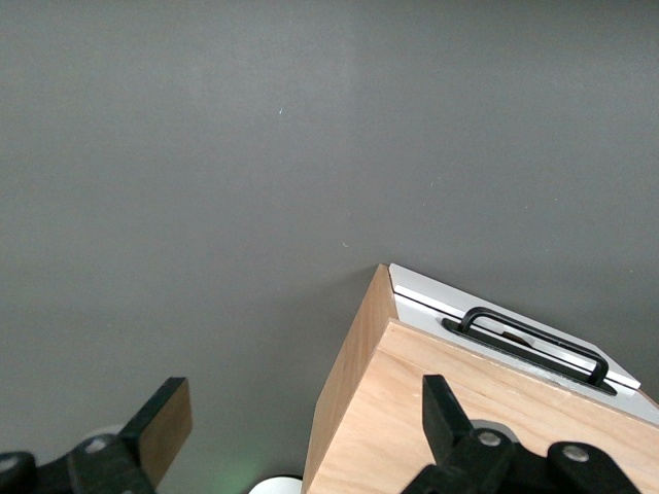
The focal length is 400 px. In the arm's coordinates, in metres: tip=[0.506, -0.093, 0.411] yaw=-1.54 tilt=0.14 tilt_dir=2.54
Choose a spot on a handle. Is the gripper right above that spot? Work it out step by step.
Handle: pixel (595, 378)
Spot straight below the gripper: (349, 236)
Error right in the image ≈ 0.272 m
Error up in the image ≈ -0.131 m
Image right, in the arm's axes = (cos(yaw), sin(yaw)) = (cos(-1.54), sin(-1.54)) = (0.031, -1.000)
Image up, in the arm's axes = (-sin(yaw), cos(yaw)) = (1.000, 0.031)
Move = error right * image right + error up * image up = 0.272 * (0.031, -1.000) + (-0.131) * (1.000, 0.031) = (-0.123, -0.276) m
New position = tip + move = (0.506, -0.093) + (-0.123, -0.276) = (0.383, -0.369) m
Distance to move = sqrt((-0.123)^2 + (-0.276)^2) = 0.302 m
Lined up (within 0.02 m)? 0.302 >= 0.02, so no
